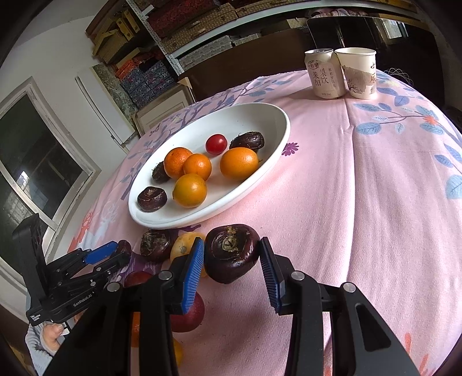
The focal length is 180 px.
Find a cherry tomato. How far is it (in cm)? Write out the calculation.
Location: (215, 145)
Edge pixels: (208, 152), (224, 136)
Size in the image = √((224 − 208)² + (152 − 136)²) = 23 px
Real size ≈ 3.2 cm
Distance = focal length × real size / size in the image = 180 × 3.2 / 23 = 25.0 cm
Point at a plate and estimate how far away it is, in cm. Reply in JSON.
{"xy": [265, 118], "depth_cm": 24.6}
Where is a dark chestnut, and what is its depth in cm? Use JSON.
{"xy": [231, 247], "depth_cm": 11.4}
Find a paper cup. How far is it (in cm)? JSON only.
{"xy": [363, 77], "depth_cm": 16.9}
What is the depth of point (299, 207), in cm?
15.1
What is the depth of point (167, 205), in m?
0.229
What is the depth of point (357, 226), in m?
0.112
